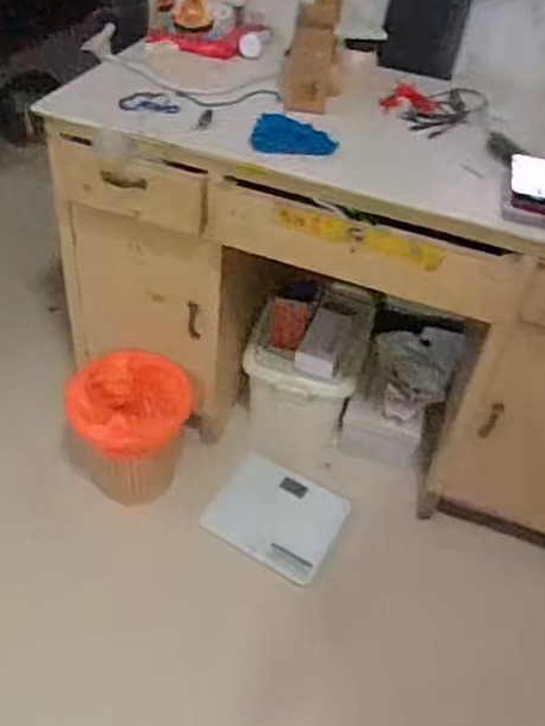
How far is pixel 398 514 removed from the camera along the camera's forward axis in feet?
6.005

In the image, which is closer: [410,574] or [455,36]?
[455,36]

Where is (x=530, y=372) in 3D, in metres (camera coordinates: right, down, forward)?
(0.494, 0.016, 1.331)

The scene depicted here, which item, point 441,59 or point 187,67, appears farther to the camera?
point 441,59

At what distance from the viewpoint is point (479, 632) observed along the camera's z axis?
5.810ft

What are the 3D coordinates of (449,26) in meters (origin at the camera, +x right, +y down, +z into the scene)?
(0.430, -0.815, 1.614)

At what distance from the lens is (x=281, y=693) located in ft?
5.203

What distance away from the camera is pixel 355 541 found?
185.3 cm

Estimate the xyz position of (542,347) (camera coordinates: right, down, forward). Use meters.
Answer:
(0.502, -0.031, 1.290)

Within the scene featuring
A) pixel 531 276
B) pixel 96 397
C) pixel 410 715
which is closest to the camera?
pixel 531 276

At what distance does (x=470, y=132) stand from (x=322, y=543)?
971mm

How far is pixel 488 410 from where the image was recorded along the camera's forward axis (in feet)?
4.758

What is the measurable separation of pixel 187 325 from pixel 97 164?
41.9 cm

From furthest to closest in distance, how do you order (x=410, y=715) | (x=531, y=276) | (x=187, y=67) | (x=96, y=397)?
(x=410, y=715), (x=96, y=397), (x=187, y=67), (x=531, y=276)

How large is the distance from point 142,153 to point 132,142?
28 mm

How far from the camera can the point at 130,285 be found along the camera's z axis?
1537 mm

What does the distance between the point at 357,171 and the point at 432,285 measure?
0.290 meters

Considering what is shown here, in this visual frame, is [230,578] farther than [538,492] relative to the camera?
Yes

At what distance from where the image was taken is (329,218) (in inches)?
48.21

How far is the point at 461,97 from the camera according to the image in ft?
4.876

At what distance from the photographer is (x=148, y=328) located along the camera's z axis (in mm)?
1572

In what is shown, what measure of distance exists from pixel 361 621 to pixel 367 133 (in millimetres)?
1230

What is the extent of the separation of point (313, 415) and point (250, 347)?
10.48 inches
